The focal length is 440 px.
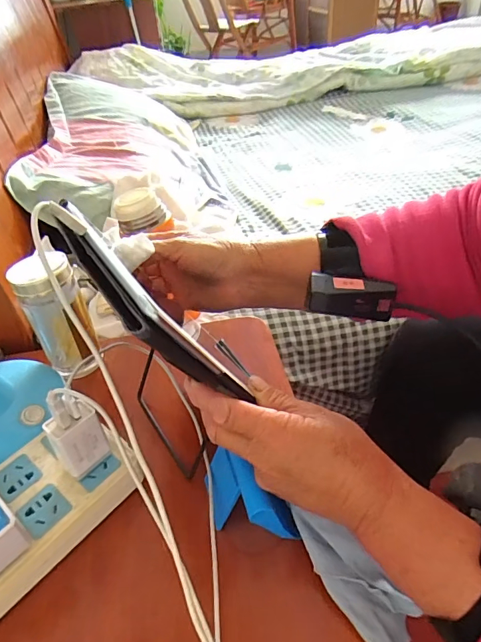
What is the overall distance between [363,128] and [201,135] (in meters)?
0.42

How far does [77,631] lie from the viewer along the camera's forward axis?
310mm

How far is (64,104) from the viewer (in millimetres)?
974

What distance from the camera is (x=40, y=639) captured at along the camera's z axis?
1.004ft

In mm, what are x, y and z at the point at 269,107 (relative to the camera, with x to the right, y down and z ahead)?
(81, -617, 1277)

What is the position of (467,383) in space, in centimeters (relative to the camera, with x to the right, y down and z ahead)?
(29.1, 8.0, 58.1)

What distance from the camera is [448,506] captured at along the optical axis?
282 millimetres

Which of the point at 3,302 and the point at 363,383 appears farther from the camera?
the point at 363,383

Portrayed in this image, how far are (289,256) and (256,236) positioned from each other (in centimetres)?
40.9

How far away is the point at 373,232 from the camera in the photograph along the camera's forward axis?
372 mm

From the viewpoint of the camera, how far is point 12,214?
1.976ft

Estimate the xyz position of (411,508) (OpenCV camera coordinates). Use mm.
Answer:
(106, 117, 279)

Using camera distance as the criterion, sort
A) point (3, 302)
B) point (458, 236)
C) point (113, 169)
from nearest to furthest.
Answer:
point (458, 236)
point (3, 302)
point (113, 169)

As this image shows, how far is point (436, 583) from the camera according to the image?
0.882 ft

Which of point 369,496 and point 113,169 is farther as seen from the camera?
point 113,169

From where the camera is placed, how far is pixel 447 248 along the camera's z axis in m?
0.36

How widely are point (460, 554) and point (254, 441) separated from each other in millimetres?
136

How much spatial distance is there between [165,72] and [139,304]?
4.534ft

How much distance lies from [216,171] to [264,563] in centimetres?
84.3

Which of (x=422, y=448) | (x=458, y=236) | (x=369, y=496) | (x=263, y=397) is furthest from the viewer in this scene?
(x=422, y=448)

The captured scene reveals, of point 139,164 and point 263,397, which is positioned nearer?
point 263,397

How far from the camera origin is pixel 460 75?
1296 millimetres

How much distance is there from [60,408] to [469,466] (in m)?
0.30
